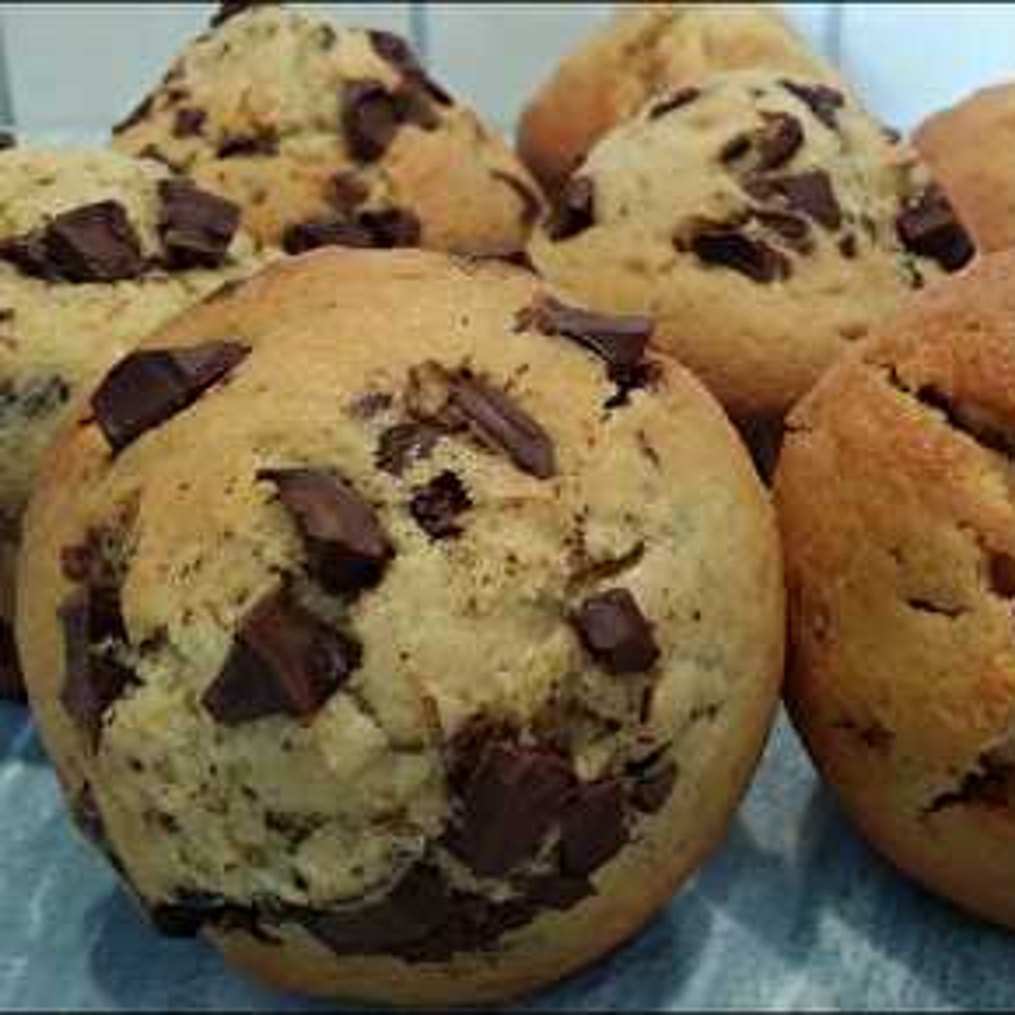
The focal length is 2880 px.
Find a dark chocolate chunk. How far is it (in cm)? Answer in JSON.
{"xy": [159, 386], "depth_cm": 29.1}
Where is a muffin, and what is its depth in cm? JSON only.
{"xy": [400, 624], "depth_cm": 27.5}
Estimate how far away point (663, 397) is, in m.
0.30
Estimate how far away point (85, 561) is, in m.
0.29
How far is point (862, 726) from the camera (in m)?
0.30
